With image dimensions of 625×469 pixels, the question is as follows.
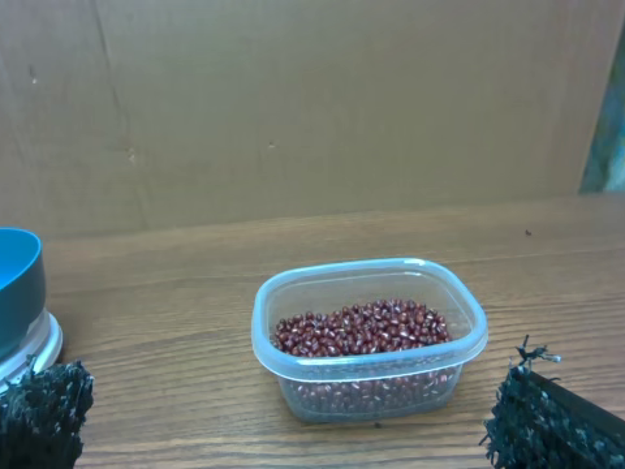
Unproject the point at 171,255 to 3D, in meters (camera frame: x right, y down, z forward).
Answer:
(-0.184, 0.028, 0.543)

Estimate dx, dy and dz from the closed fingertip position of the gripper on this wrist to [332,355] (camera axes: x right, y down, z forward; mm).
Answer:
(18, 53, 213)

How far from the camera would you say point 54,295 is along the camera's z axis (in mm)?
471

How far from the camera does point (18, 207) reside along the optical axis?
0.59 meters

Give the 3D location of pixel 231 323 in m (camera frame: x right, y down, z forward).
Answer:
(-0.079, 0.087, 0.409)

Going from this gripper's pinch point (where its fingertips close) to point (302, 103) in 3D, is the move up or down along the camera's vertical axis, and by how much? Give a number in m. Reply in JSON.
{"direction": "up", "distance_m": 0.208}

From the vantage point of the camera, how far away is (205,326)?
407mm

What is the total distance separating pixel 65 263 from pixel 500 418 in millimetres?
568

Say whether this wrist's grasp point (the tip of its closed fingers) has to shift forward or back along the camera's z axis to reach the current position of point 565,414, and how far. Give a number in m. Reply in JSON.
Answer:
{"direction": "back", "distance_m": 0.020}

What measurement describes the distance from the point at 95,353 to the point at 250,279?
0.17m

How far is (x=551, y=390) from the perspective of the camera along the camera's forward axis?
0.08 metres

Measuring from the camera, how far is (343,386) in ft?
0.88

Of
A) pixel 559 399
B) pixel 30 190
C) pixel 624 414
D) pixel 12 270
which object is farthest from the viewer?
pixel 30 190

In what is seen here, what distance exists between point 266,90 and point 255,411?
39.6 cm

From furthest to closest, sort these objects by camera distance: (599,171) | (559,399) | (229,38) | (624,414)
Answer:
(599,171) → (229,38) → (624,414) → (559,399)

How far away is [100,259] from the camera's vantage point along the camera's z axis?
1.775 ft

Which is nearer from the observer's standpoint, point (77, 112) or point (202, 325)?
point (202, 325)

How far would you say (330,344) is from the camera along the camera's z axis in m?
0.32

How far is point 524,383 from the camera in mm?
88

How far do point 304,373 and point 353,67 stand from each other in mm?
420

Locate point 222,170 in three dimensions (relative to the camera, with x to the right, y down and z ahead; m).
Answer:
(-0.128, -0.091, 0.591)

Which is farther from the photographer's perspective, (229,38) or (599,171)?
(599,171)

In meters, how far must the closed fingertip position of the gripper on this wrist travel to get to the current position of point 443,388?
0.23

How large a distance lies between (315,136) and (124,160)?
26.5 centimetres

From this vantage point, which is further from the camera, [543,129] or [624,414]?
[543,129]

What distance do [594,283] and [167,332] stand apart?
1.414 feet

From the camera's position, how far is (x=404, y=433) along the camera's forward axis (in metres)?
0.29
